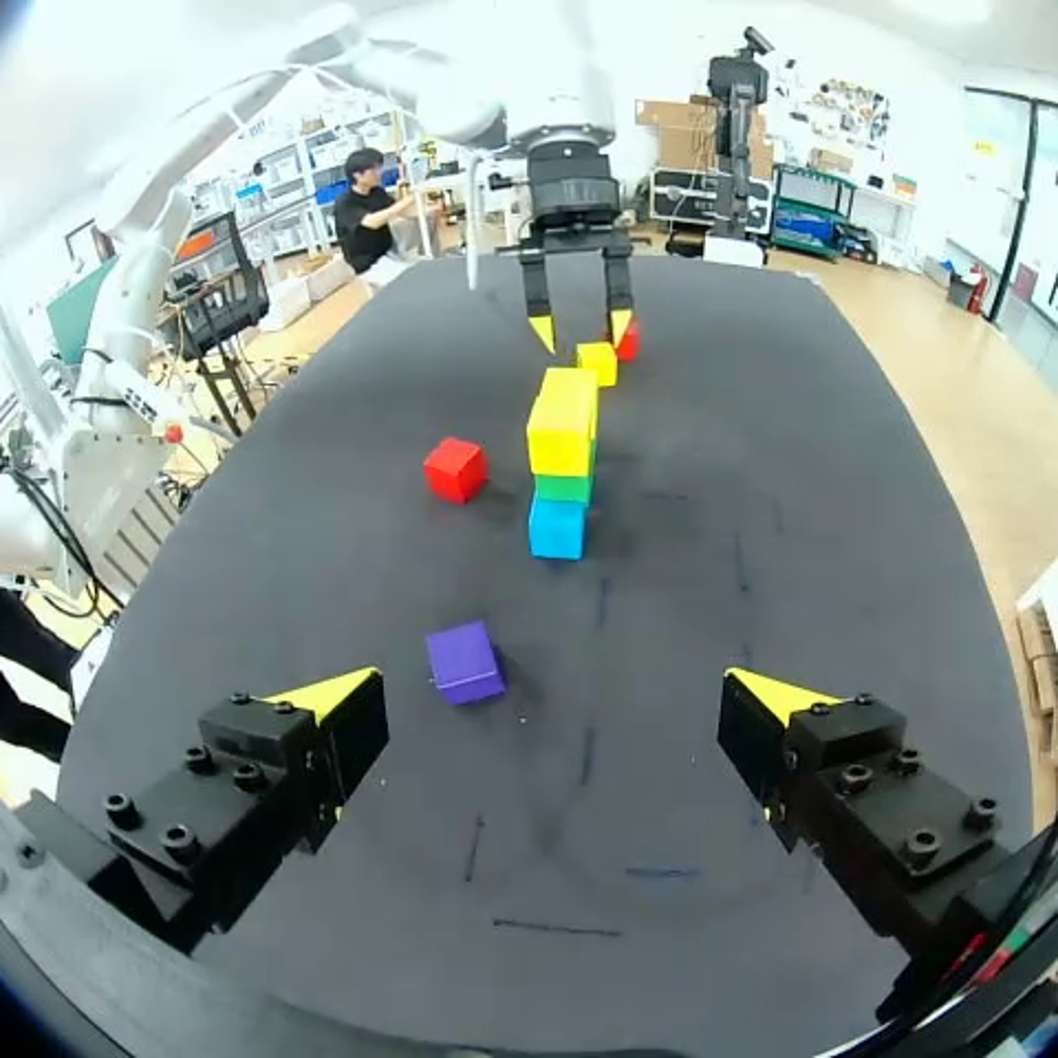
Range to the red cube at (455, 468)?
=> 11.8 inches
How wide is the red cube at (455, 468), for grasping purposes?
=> 1.7 inches
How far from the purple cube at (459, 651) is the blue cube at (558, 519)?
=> 3.8 inches
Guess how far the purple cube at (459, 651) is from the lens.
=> 8.4 inches
